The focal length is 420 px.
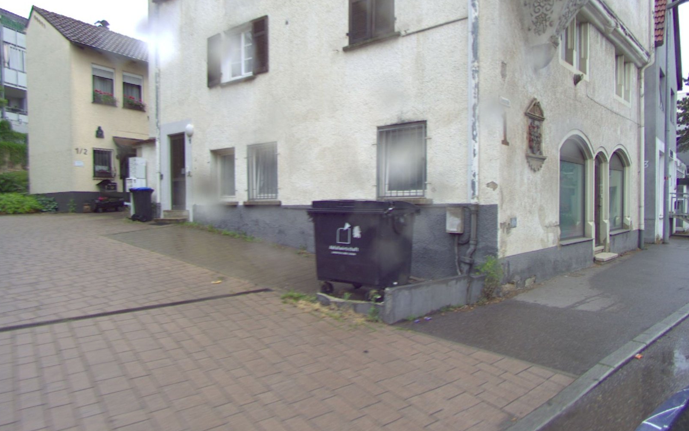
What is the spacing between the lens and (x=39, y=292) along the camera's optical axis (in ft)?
17.1

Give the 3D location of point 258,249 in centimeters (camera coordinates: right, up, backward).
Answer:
(-174, -66, -849)

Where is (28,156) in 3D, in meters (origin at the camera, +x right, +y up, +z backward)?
(-13.84, 2.48, -17.68)

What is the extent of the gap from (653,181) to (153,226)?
1630 centimetres

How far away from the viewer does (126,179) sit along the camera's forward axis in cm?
1193

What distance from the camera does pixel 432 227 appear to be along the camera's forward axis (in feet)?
23.6

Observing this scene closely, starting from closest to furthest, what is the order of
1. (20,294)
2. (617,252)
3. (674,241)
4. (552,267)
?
(20,294)
(552,267)
(617,252)
(674,241)

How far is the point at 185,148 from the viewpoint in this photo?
1099 cm

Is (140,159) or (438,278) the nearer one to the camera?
(438,278)

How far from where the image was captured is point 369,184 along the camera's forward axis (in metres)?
7.88

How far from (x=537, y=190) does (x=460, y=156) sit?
173 cm

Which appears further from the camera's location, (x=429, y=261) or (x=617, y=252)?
(x=617, y=252)

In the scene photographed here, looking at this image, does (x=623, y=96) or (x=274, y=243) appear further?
(x=623, y=96)

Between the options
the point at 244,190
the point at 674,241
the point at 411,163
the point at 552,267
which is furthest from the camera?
the point at 674,241

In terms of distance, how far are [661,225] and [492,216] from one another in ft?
41.0

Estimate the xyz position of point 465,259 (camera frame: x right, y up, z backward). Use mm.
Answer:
(1858, -657, -6699)

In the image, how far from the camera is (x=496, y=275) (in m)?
6.30

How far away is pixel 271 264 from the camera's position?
734cm

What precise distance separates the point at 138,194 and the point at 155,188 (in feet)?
2.08

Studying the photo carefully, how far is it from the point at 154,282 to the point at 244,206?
13.1 feet

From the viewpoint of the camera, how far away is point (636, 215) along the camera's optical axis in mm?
12943

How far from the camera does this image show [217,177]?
1071cm

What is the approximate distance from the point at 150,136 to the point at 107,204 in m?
4.51
